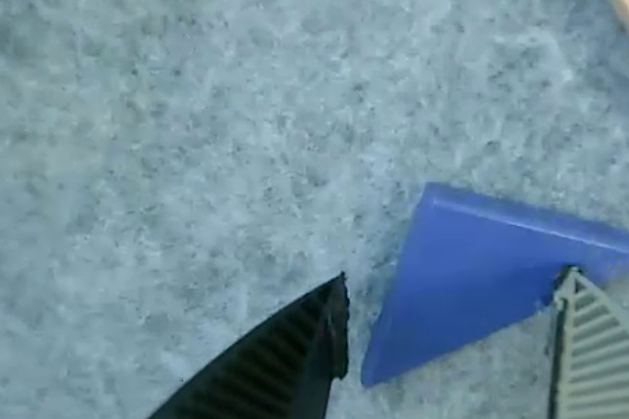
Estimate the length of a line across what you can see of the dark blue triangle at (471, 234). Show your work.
True size ≈ 3.0 cm
Opposite edges: (449, 186), (511, 323)
Size in pixels = √((511 - 449)² + (323 - 186)²) = 150 px
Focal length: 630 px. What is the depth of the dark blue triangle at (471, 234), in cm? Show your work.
Depth = focal length · true size / size in pixels = 630 · 3.0 / 150 = 12.6 cm
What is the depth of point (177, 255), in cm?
12.8
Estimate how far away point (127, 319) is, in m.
0.135
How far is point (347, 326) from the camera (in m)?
0.123
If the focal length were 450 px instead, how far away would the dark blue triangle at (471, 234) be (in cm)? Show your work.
Depth = focal length · true size / size in pixels = 450 · 3.0 / 150 = 9.0 cm
